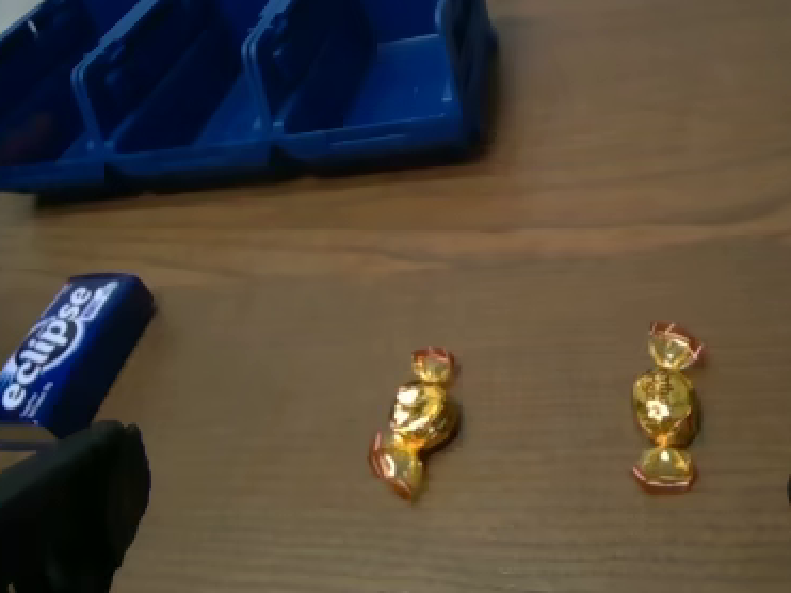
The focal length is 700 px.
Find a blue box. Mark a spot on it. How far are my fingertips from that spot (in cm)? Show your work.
Where the fingertips would meet: at (478, 430), depth: about 9.9 cm
Blue box: at (60, 370), depth: about 28.0 cm
Ahead = object depth - fingertip depth = 28.0 - 9.9 = 18.1 cm
Right of the fingertips: about -16.8 cm
Down from the fingertips: about 3.2 cm
Total distance = sqrt(ahead^2 + right^2 + down^2) = sqrt(18.1^2 + (-16.8)^2 + 3.2^2) = 24.9 cm
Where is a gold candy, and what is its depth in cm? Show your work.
Pixel: (425, 412)
Edges: (390, 485), (451, 356)
Size in pixels = sqrt((451 - 390)^2 + (485 - 356)^2) = 143 px
Real size: about 5.3 cm
Depth = focal length * real size / size in pixels = 700 * 5.3 / 143 = 25.9 cm
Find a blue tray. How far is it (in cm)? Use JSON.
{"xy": [293, 52], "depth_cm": 37.0}
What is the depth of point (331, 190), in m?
0.374
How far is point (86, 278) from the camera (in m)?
0.322
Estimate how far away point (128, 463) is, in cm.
9.1
